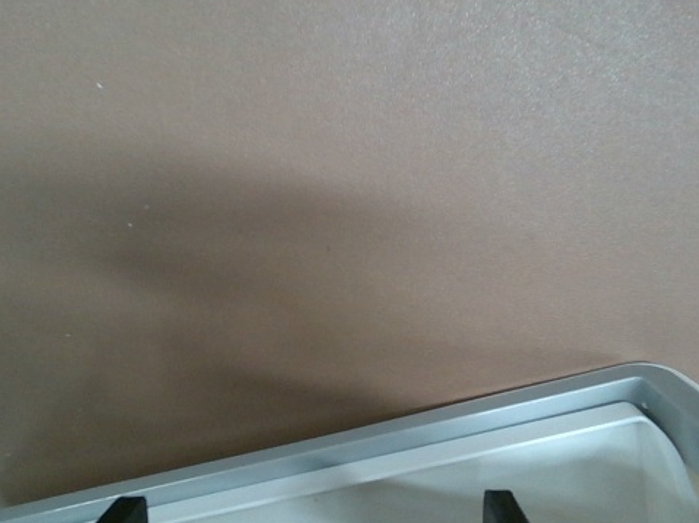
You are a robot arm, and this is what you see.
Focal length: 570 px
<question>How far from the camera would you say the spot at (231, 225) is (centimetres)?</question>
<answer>about 19.6 cm</answer>
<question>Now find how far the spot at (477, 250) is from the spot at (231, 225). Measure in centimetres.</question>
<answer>about 8.5 cm</answer>
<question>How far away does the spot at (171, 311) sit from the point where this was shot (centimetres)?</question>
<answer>about 20.4 cm</answer>
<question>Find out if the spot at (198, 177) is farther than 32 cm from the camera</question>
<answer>no</answer>
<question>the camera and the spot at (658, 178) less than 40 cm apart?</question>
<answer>yes</answer>
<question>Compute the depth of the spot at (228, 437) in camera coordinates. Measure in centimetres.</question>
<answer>about 21.6 cm</answer>
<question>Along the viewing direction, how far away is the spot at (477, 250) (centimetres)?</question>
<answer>about 19.6 cm</answer>
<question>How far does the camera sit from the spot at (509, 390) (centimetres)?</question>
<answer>about 20.9 cm</answer>
